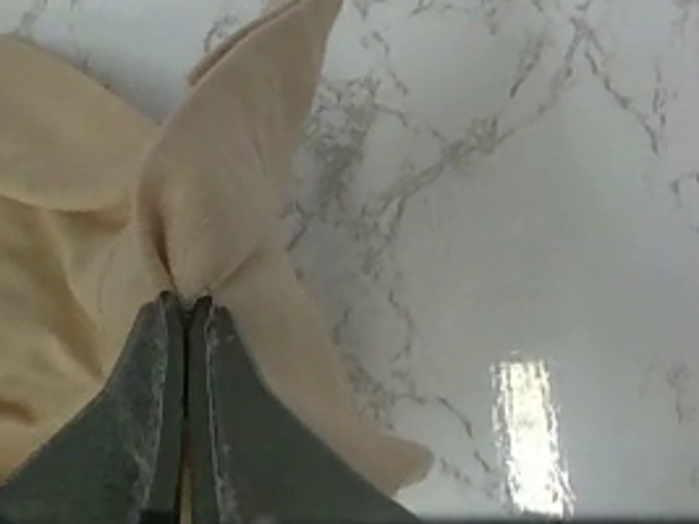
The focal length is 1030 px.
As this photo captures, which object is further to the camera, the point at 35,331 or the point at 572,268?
the point at 572,268

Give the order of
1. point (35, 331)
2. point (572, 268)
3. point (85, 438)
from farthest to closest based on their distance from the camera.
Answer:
point (572, 268) > point (35, 331) > point (85, 438)

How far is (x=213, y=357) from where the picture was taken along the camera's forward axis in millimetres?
121

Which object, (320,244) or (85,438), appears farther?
(320,244)

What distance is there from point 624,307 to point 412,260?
73mm

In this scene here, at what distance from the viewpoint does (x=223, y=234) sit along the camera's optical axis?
0.558 feet

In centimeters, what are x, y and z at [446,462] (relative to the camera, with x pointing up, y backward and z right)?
(-6.9, -36.7, 3.2)

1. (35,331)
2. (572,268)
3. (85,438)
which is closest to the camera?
(85,438)

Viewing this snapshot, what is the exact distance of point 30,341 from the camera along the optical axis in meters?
0.34

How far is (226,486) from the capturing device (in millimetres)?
85

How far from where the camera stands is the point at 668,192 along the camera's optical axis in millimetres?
371

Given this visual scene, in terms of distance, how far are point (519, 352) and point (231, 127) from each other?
0.21 m

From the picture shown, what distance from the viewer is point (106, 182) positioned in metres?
0.34

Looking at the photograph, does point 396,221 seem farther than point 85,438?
Yes

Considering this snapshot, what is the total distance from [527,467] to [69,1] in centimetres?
24.4

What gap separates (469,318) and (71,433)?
0.28 metres

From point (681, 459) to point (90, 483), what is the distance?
31.1cm

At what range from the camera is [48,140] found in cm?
34.8

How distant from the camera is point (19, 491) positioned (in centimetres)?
8.3

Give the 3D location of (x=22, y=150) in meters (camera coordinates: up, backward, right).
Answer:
(0.038, -0.342, -0.113)

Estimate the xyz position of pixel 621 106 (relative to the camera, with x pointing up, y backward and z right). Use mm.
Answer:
(56, -375, 95)

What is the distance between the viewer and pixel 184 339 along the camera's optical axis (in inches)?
5.15
